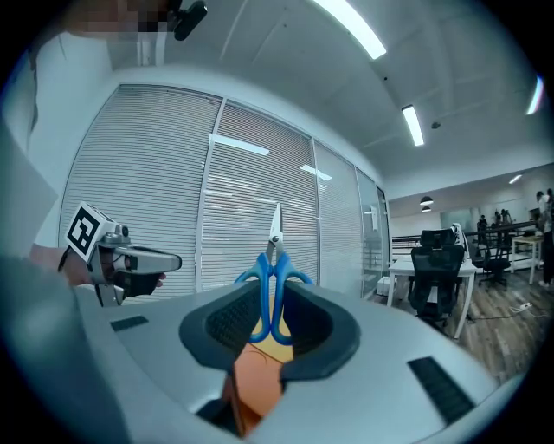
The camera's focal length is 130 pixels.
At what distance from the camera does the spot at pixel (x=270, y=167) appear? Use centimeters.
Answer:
The spot at pixel (x=270, y=167) sits about 111.1 centimeters away.
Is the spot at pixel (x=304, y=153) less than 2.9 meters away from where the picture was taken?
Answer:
yes
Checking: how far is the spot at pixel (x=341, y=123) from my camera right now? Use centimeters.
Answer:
It's about 217.8 centimeters away.
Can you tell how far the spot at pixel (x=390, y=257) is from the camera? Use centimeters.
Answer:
The spot at pixel (x=390, y=257) sits about 281.8 centimeters away.
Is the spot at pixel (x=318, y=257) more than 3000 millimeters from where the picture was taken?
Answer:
no
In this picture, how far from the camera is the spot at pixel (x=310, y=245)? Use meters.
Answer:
The camera is 1.241 meters from the spot at pixel (x=310, y=245).
